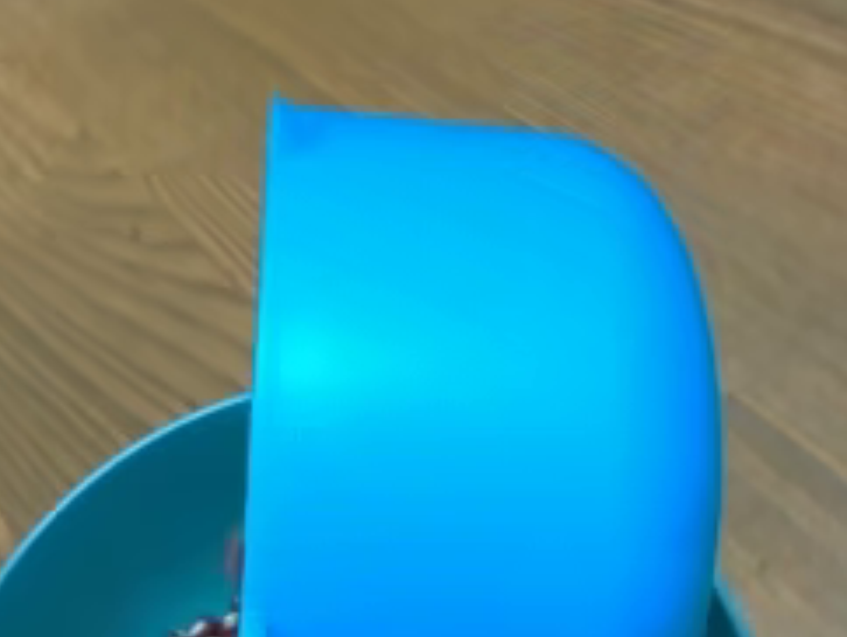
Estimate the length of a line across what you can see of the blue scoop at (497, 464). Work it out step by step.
Actual size: about 4.3 cm
Endpoints: (249, 451), (717, 476)
Size in the image = sqrt((717 - 249)^2 + (476 - 451)^2) = 469 px
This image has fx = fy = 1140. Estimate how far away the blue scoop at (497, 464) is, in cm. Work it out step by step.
Depth = focal length * actual size / size in the image = 1140 * 4.3 / 469 = 10.5 cm
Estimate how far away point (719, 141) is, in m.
0.42
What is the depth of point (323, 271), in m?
0.10
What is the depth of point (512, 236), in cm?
10.5
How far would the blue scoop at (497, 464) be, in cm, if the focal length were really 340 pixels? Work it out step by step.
Depth = focal length * actual size / size in the image = 340 * 4.3 / 469 = 3.1 cm
